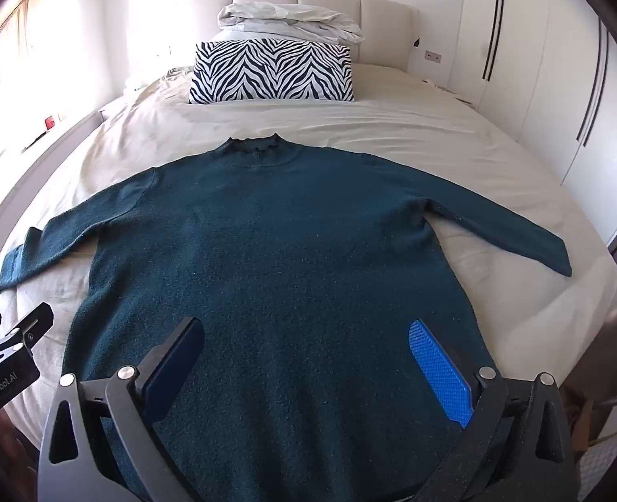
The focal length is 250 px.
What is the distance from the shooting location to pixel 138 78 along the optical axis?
1.387 meters

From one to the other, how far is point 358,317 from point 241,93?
0.913 meters

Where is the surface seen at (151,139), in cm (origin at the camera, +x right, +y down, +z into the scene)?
(-49.2, -34.8, 61.4)

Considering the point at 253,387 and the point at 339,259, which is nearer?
the point at 253,387

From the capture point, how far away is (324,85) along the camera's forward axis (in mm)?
813

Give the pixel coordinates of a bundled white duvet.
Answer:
[289, 24]

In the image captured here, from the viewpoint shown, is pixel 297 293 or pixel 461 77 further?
pixel 461 77

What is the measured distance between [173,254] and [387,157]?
0.496 meters

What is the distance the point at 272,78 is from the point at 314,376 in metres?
0.975

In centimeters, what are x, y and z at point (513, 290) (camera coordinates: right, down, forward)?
(35.7, 6.8, 32.4)

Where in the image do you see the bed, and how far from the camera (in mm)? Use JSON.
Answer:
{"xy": [394, 121], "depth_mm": 686}

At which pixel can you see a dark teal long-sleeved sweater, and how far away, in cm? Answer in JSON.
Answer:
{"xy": [273, 251], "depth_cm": 35.9}

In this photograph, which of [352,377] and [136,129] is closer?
[352,377]

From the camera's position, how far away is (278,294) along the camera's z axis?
318 mm

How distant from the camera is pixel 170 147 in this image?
1.855 ft

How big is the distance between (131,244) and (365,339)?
1.307ft

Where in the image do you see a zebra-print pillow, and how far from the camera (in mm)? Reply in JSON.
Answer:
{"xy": [273, 72], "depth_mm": 781}

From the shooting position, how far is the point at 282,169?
0.487 meters

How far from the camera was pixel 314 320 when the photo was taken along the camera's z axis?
30.2 cm

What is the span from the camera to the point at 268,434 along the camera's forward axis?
208 millimetres

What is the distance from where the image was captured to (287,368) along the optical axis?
259 millimetres
